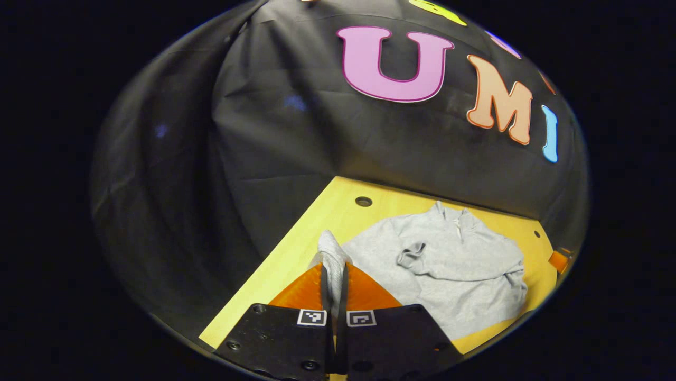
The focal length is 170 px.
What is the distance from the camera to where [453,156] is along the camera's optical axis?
18.02 inches

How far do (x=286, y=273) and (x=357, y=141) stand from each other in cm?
46.8

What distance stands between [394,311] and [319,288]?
0.170ft

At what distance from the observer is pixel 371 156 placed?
0.552 m

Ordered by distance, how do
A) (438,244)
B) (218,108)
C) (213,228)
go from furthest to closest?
1. (213,228)
2. (218,108)
3. (438,244)

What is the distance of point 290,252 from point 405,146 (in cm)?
47.6

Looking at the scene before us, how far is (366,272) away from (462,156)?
19.65 inches

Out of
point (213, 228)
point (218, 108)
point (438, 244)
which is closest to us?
point (438, 244)

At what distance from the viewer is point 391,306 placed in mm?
74

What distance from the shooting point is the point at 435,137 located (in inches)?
17.53

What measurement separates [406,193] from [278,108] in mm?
558

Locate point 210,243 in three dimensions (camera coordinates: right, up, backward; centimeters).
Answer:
(-48.7, -22.0, -48.8)

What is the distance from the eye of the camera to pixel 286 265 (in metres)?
0.303

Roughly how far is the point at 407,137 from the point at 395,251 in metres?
0.381

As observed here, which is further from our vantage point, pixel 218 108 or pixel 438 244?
pixel 218 108

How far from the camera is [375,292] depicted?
9.1 centimetres

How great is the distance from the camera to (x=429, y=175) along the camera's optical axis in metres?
0.527

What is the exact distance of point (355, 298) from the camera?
84 mm

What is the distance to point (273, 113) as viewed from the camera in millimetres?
473

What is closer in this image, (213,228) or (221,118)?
(221,118)

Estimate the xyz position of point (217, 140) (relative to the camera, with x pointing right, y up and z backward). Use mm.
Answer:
(-430, 212, -467)

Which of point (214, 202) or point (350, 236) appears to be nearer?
point (350, 236)

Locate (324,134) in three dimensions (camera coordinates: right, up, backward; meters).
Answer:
(-0.046, 0.220, -0.529)
